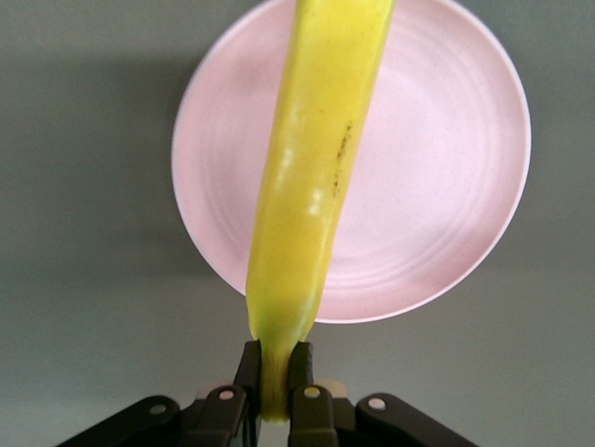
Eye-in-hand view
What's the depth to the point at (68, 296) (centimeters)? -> ~28.0cm
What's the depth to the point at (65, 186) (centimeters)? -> ~24.4cm
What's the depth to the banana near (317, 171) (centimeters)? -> ~13.6cm
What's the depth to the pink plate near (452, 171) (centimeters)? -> ~22.7cm
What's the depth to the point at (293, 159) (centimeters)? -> ~13.6cm
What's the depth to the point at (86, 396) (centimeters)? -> ~32.5cm
